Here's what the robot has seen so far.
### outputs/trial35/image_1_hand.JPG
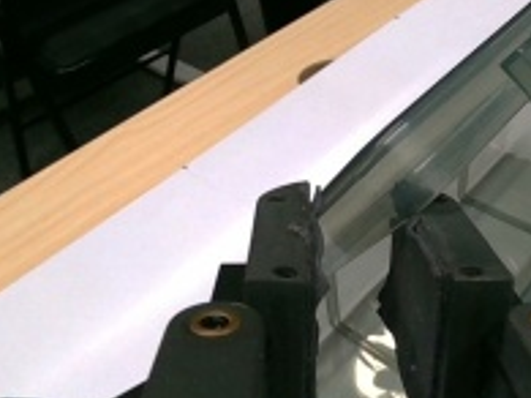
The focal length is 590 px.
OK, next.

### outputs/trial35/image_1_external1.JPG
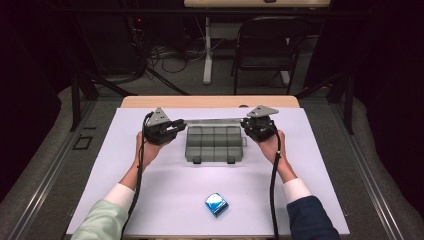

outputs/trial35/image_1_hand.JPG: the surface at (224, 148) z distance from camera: 34 cm.
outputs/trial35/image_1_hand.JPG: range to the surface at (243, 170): 33 cm.
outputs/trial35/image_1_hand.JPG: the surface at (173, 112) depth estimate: 42 cm.
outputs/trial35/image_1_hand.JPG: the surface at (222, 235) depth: 29 cm.
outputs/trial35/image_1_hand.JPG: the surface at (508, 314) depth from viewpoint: 8 cm.
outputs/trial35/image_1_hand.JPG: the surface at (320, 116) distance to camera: 36 cm.
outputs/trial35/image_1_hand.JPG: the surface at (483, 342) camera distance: 8 cm.
